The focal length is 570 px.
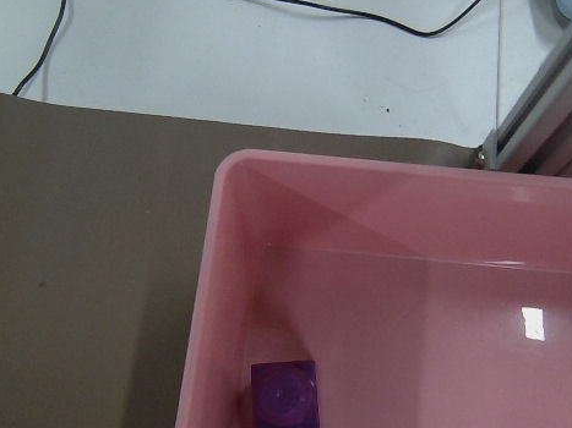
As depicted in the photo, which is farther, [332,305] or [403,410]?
[332,305]

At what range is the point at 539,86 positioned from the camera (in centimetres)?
26.7

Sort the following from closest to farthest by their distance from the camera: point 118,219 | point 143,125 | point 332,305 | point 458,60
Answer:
point 332,305, point 118,219, point 143,125, point 458,60

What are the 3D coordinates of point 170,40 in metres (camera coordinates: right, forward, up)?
(-0.103, 0.522, 0.155)

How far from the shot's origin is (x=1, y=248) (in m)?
0.34

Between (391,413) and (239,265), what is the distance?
0.374 ft

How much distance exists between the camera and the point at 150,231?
33.8cm

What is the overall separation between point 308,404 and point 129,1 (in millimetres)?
431

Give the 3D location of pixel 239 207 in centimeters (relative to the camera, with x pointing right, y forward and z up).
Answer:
(-2.1, 26.2, 0.3)

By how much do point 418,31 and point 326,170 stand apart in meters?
0.32

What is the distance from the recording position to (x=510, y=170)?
0.31 metres

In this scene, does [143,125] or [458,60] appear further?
[458,60]

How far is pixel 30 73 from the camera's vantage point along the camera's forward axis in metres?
0.51

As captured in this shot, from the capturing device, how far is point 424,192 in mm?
253

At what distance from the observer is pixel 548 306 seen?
0.31m

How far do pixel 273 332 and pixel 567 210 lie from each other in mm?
160

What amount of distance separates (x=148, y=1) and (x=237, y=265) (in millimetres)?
361

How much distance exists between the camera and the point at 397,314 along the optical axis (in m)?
0.32

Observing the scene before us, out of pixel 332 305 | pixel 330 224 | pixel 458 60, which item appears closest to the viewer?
pixel 330 224

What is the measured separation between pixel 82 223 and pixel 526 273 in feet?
0.85

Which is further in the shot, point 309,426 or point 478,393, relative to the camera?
point 478,393

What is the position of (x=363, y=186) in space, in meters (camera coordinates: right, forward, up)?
(0.034, 0.254, 0.012)

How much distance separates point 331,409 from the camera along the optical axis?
0.978ft
